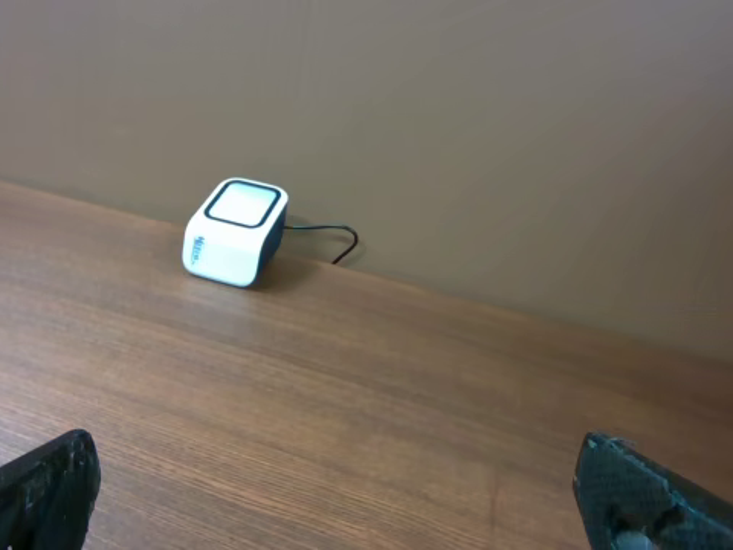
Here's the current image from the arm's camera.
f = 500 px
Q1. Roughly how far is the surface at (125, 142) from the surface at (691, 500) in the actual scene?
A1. 28.8 inches

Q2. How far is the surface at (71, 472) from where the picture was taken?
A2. 3.2 inches

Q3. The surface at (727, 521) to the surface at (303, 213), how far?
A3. 24.1 inches

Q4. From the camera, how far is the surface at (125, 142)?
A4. 26.0 inches

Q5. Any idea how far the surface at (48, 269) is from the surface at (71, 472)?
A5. 20.2 inches

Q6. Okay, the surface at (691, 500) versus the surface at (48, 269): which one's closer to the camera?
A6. the surface at (691, 500)

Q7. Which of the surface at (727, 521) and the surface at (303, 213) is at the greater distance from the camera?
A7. the surface at (303, 213)

